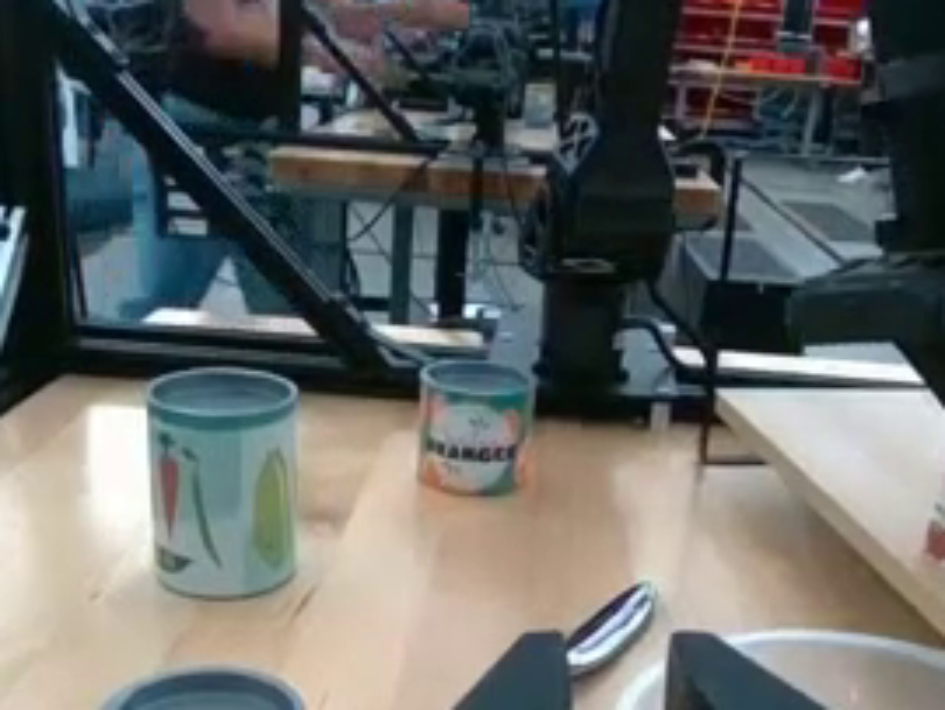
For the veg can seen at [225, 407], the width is six centimetres.
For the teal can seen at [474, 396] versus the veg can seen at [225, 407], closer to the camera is the veg can.
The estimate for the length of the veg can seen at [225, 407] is ten centimetres.
